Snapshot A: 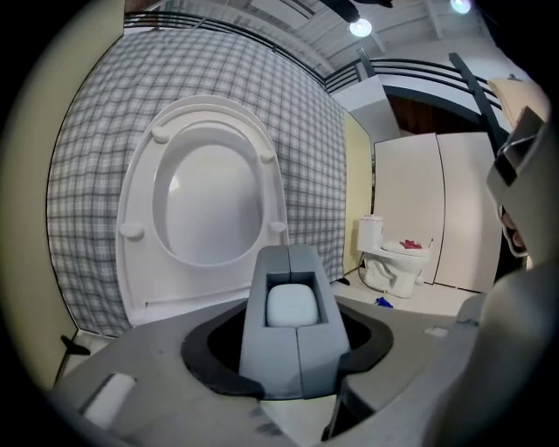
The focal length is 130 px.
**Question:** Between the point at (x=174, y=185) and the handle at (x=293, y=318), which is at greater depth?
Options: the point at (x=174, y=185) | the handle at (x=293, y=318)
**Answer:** the point at (x=174, y=185)

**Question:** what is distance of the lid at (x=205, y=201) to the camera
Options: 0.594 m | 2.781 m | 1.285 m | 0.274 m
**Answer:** 0.274 m

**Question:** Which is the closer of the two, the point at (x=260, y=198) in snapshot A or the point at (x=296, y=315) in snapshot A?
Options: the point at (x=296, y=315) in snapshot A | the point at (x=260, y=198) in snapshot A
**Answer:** the point at (x=296, y=315) in snapshot A

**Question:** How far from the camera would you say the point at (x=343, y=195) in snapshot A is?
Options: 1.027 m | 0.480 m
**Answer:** 1.027 m

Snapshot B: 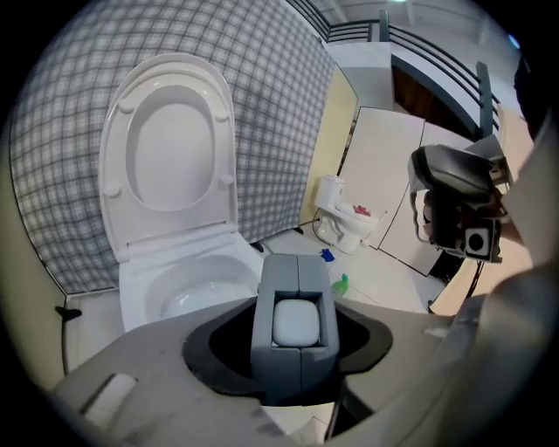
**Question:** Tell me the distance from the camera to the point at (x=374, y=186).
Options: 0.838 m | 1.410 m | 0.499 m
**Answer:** 1.410 m

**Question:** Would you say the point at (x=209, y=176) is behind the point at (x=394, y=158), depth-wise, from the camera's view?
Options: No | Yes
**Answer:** No

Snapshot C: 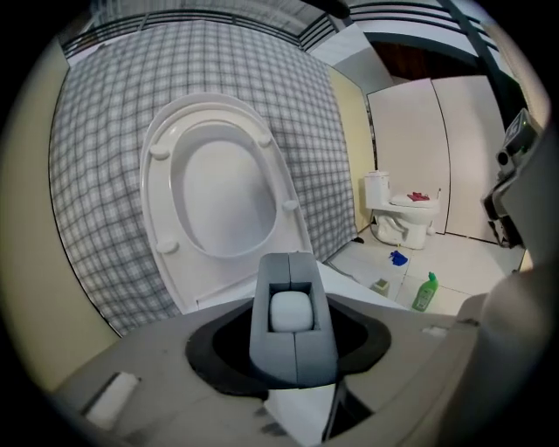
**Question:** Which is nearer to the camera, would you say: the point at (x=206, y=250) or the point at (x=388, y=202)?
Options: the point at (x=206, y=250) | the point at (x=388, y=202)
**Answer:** the point at (x=206, y=250)

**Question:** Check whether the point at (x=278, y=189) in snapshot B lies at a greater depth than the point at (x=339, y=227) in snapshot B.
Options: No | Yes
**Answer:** No

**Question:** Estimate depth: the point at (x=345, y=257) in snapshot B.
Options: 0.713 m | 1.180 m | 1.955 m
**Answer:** 1.180 m

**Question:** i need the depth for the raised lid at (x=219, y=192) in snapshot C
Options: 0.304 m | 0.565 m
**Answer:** 0.304 m

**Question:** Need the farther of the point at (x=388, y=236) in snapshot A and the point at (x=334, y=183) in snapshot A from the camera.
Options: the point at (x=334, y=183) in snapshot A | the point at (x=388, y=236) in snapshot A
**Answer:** the point at (x=388, y=236) in snapshot A

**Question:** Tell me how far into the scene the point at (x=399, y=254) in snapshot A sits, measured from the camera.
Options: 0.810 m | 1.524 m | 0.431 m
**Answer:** 0.810 m

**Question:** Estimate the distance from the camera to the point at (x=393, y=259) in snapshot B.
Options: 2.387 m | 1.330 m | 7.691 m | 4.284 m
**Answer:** 1.330 m

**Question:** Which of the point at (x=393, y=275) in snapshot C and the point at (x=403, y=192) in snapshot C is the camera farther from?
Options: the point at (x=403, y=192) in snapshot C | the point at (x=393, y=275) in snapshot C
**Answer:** the point at (x=403, y=192) in snapshot C

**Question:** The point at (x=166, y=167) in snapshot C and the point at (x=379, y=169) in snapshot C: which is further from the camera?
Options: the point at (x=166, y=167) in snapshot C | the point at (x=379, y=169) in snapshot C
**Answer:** the point at (x=379, y=169) in snapshot C

